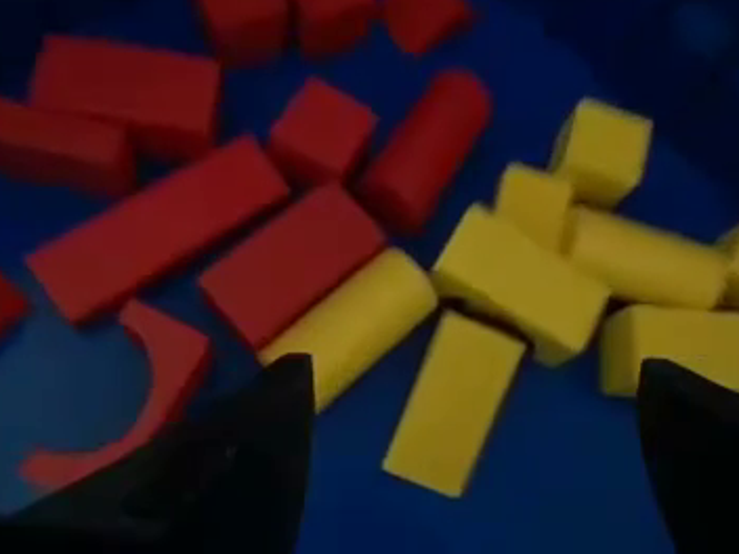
[request] In the end effector's frame, where vertically is the yellow block compared with the gripper's line of pointing? No need to be exact. Reply in plain English.
[reply] According to the wrist camera, the yellow block sits relative to the claw's center line at 72 mm down.
[request] Given the gripper's current pointing direction, how far ahead of the fingertips is the yellow block? No need to be exact. Reply in plain English.
[reply] In the gripper's forward direction, the gap from the tips to the yellow block measures 111 mm.
